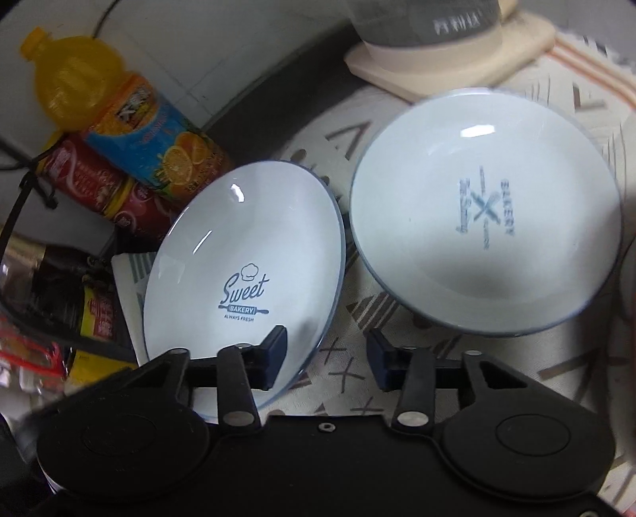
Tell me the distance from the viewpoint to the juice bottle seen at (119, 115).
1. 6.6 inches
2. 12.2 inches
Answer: 1.
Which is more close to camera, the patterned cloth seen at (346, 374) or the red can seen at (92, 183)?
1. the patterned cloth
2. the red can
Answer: 1.
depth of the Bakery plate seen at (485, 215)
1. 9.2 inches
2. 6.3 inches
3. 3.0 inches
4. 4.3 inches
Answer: 2.
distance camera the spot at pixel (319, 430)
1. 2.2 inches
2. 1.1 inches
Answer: 1.
